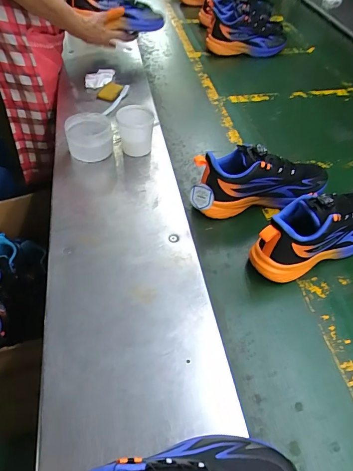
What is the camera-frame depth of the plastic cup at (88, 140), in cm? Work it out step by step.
Edge pixels: (87, 112), (87, 162)
Physical span parallel to the image plane ≈ 10.5 cm
Span in pixels = 162 - 112 = 50 px
Focal length ≈ 340 px
Depth = focal length · physical span / span in pixels = 340 · 10.5 / 50 = 71.4 cm
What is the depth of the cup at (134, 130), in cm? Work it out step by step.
Edge pixels: (134, 104), (134, 157)
Physical span parallel to the image plane ≈ 11.0 cm
Span in pixels = 157 - 104 = 53 px
Depth = focal length · physical span / span in pixels = 340 · 11.0 / 53 = 70.6 cm
